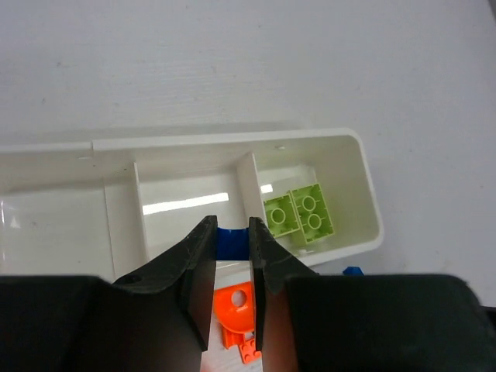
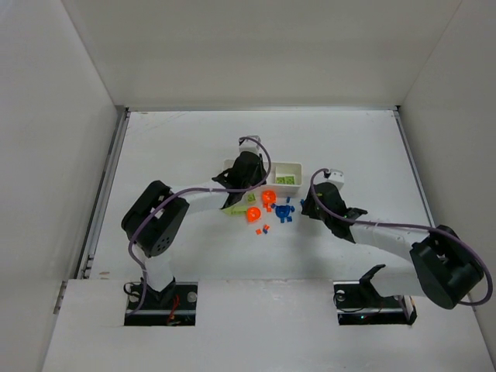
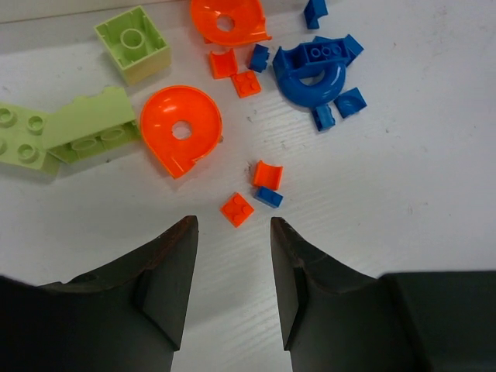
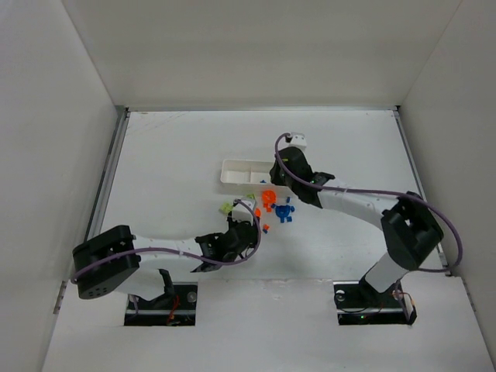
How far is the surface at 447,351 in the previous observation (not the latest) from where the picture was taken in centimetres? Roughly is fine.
3 cm
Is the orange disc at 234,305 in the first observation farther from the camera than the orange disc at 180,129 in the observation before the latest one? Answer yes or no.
Yes
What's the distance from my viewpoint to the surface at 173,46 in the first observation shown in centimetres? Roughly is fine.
27 cm
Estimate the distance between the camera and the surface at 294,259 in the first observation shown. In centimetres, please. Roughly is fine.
9 cm
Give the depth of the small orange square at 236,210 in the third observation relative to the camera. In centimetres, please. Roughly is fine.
19 cm
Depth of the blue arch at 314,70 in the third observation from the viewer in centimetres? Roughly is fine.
21 cm
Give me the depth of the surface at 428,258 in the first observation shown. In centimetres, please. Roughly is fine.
33 cm
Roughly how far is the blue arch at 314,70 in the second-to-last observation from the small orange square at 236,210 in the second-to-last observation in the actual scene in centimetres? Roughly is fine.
11 cm
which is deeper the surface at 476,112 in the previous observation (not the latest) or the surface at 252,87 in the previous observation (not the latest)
The surface at 476,112 in the previous observation (not the latest)
